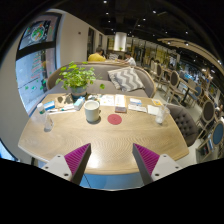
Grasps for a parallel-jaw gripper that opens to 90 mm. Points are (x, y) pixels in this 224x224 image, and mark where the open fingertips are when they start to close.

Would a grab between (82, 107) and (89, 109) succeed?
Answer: Yes

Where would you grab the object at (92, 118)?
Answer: [[84, 111], [100, 110]]

